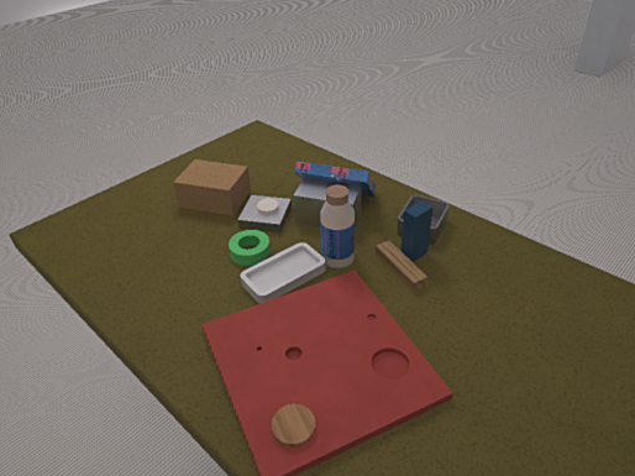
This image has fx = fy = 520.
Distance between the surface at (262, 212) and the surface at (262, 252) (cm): 8.9
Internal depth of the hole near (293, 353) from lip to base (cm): 0.8
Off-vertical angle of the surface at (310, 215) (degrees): 0
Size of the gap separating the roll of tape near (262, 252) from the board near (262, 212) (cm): 2.2
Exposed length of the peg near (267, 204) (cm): 0.8
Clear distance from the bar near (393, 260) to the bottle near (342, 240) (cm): 3.1
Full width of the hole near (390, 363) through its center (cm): 4.3
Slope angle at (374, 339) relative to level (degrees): 0
